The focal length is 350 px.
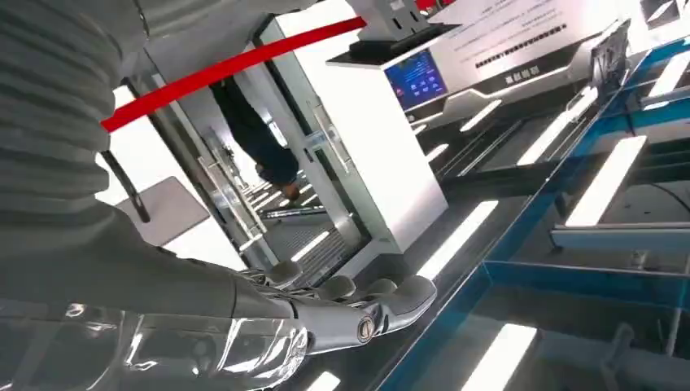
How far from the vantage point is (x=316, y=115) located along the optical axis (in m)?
3.408

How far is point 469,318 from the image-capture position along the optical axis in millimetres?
2446

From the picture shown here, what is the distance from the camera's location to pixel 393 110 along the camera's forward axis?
12.346 ft

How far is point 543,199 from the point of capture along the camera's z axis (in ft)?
9.672

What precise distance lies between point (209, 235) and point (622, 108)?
4515 mm

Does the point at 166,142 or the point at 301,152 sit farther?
the point at 301,152

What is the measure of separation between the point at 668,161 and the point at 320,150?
3.100 m

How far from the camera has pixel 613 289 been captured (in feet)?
6.711

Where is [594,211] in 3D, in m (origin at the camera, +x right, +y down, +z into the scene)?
(1.783, 0.092, 2.501)

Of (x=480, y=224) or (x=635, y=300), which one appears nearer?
(x=635, y=300)

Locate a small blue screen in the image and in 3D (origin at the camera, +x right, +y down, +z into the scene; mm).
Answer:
[416, 79], at (1276, -2164, 6379)

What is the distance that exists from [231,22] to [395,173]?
2.067 metres

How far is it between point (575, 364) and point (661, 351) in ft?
1.309

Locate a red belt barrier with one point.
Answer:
(236, 60)

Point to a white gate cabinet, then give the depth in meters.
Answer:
[366,164], 3.492 meters

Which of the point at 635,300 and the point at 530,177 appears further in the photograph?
the point at 530,177

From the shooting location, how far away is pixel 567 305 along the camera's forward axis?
2.184m

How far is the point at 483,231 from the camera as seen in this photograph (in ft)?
10.066

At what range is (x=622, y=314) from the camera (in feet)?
6.540

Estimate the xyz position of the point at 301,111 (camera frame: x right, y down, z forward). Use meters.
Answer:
(-0.455, -0.892, 3.594)
